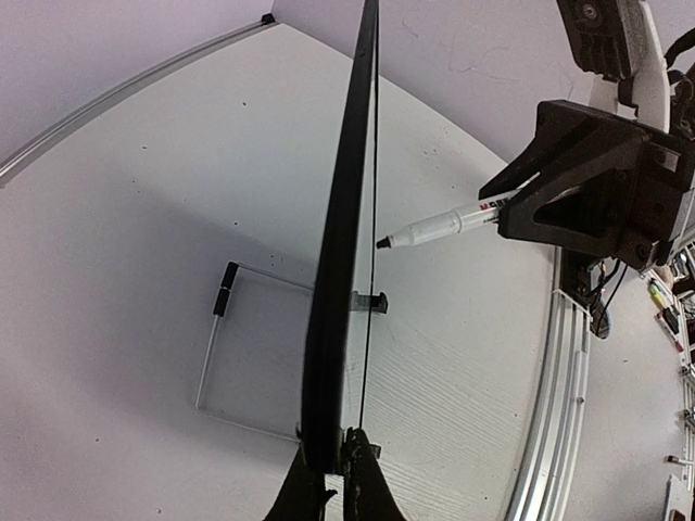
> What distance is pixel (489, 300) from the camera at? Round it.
Roughly 47 cm from the viewpoint.
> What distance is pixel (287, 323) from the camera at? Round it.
Roughly 36 cm from the viewpoint.
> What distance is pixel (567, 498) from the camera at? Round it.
Roughly 34 cm from the viewpoint.
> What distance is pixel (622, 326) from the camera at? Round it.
Roughly 56 cm from the viewpoint.
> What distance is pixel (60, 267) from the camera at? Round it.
Roughly 30 cm from the viewpoint.
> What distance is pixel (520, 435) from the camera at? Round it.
Roughly 38 cm from the viewpoint.
